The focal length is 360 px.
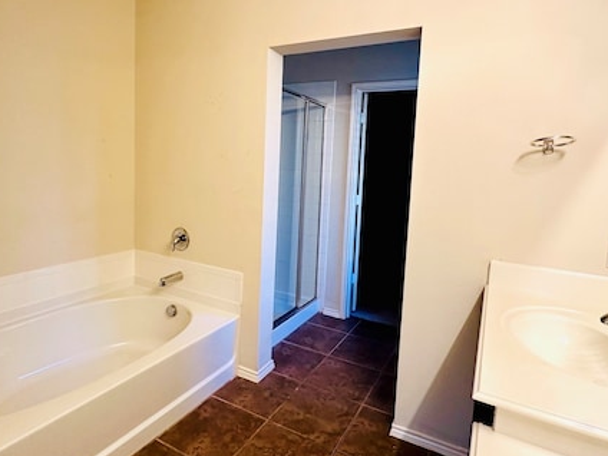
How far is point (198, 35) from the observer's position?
2134mm

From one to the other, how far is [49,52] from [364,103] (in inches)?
85.7

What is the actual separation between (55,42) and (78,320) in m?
1.63

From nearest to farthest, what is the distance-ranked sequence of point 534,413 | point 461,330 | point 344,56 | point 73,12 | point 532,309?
1. point 534,413
2. point 532,309
3. point 461,330
4. point 73,12
5. point 344,56

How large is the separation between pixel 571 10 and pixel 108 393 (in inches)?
94.4

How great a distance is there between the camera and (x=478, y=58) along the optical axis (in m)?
1.49

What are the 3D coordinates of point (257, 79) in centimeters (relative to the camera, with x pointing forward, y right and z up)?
(200, -27, 85)

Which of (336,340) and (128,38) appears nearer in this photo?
(128,38)

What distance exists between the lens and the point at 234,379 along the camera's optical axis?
2.36m

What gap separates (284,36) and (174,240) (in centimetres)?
147

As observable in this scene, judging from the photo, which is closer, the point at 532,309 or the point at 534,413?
the point at 534,413

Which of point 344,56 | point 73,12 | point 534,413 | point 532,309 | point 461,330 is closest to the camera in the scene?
point 534,413

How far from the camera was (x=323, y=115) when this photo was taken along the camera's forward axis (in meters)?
3.02

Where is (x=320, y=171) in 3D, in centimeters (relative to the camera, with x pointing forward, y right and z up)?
(309, 14, 50)

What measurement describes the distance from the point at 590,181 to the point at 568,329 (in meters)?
0.57

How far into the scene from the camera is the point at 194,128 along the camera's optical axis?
7.38 ft

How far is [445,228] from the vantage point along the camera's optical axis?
5.49 feet

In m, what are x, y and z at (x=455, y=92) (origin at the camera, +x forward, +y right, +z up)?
(1.55, 0.66, 0.60)

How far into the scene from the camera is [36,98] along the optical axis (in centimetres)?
196

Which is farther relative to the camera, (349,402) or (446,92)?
(349,402)

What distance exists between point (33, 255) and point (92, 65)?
3.95ft

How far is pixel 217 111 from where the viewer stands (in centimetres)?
216

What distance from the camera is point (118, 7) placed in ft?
7.39
